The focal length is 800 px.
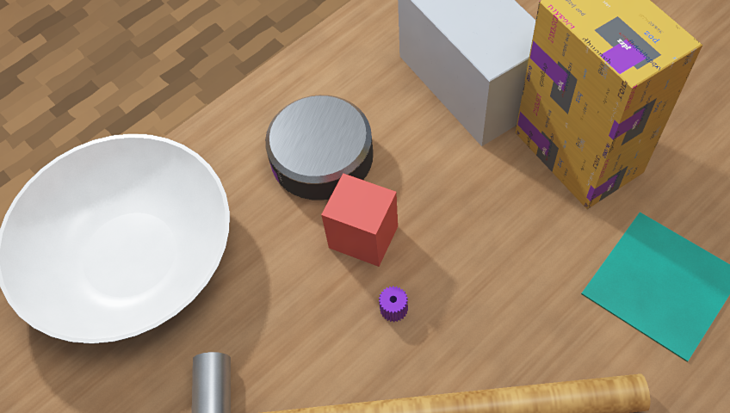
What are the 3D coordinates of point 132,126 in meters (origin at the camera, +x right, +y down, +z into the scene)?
(-0.524, -0.179, 1.801)

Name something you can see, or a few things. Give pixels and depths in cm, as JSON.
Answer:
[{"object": "can", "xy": [318, 145], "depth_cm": 62.9}, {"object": "bowl", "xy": [113, 238], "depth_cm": 63.4}, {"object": "tile", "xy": [661, 286], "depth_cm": 58.9}, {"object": "box", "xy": [470, 58], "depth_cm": 59.7}]

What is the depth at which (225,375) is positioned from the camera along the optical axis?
55.7 cm

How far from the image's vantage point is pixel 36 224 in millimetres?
622

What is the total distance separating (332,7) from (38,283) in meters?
1.456

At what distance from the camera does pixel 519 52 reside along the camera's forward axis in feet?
1.957

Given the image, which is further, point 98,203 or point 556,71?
point 98,203

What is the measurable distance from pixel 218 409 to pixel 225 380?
2.2 centimetres

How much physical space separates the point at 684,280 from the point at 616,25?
20.0 centimetres

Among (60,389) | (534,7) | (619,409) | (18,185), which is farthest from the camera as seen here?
(18,185)

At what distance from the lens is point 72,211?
2.096ft

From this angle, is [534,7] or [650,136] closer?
[650,136]

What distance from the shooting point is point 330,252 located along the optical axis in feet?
2.039

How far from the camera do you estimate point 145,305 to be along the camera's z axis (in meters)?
0.603

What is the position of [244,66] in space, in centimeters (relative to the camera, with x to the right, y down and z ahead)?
(-28.0, -32.6, 186.8)

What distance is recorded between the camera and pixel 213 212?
0.616m

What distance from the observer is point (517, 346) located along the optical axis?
0.576 meters

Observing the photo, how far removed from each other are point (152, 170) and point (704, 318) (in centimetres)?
43.5
